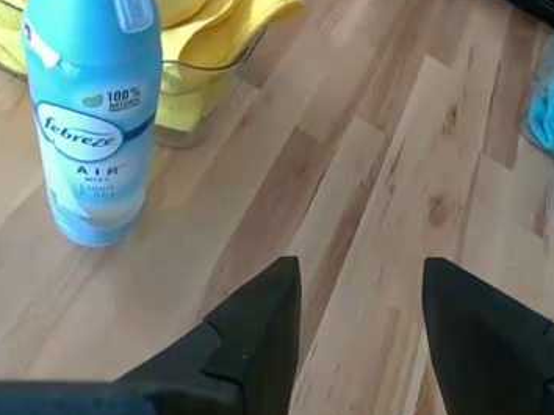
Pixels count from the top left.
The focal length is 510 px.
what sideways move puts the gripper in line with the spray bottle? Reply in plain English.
Should be 4.1 in to the left.

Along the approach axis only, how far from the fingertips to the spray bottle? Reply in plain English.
I'd say 4.6 in.

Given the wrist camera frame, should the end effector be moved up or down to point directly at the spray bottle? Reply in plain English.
The gripper should go up.

